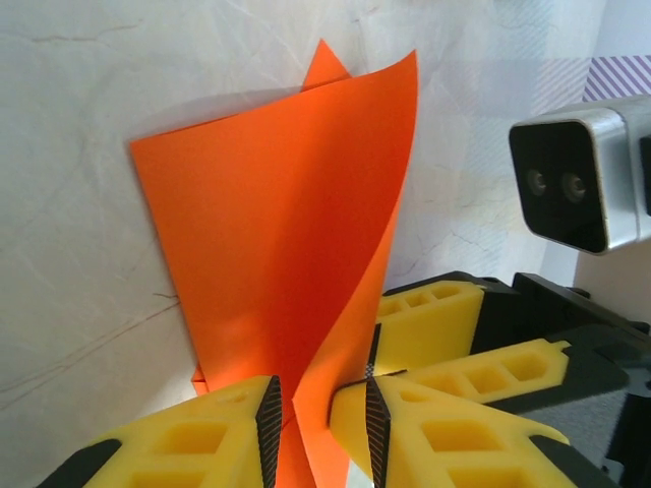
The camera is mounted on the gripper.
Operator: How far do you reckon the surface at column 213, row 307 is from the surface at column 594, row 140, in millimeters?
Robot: 108 mm
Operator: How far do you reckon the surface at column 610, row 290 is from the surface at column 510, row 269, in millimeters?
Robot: 265 mm
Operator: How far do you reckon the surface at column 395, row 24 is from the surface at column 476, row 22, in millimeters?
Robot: 77 mm
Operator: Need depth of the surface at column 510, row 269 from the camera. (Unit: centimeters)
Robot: 38.5 cm
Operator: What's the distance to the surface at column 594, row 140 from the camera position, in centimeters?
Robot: 10.6 cm
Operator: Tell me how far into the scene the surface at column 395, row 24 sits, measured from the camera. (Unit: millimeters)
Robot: 131 mm
